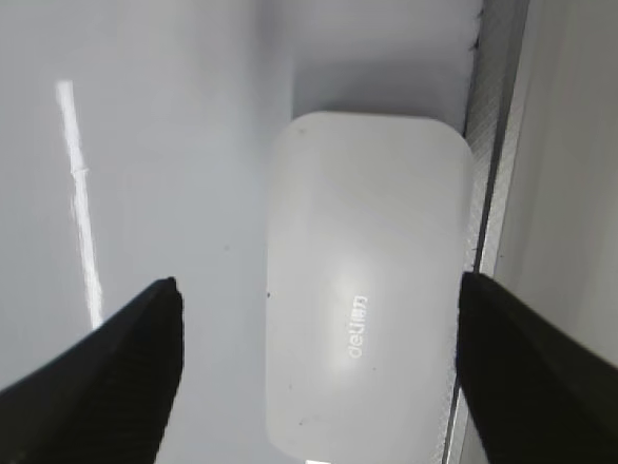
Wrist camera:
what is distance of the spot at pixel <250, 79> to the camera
The depth is 17.5 cm.
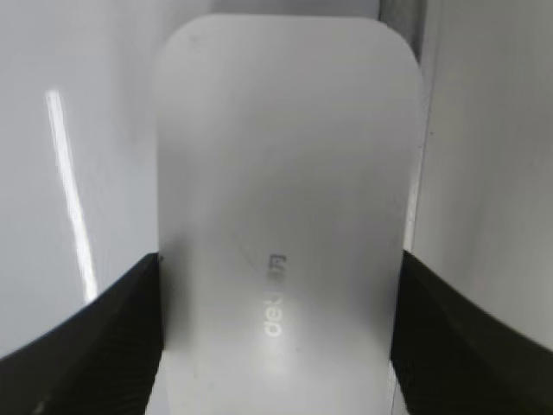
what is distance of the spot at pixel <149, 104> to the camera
The depth is 14.5 cm.
